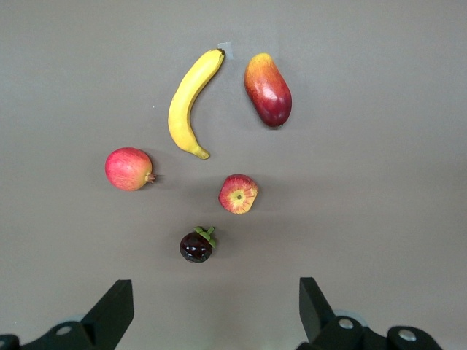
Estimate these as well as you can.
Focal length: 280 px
If you pan a magnifier downward starting at the photo's top edge, which of the pinkish-red round fruit at (129, 168) or the yellow banana does it pass over first? Format: JSON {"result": "the yellow banana"}
Should I tell a person facing the camera to turn to their left from the apple to find the pinkish-red round fruit at (129, 168)? Format: JSON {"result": "no"}
If the pinkish-red round fruit at (129, 168) slid into the apple, which way would the apple get knocked from the camera's view, left or right? Format: JSON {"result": "right"}
After mirroring the image left-to-right, would the yellow banana sit to the left or right of the oblong red-yellow fruit at (268, 89)? Format: JSON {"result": "right"}
If fog creeps into the image from the bottom edge, which of the oblong red-yellow fruit at (268, 89) or the apple is swallowed first? Format: JSON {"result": "the apple"}
Suppose a light puff of air blows the yellow banana slightly toward the camera's right. Do the yellow banana and the oblong red-yellow fruit at (268, 89) end up closer together or further apart? Format: JSON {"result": "closer together"}
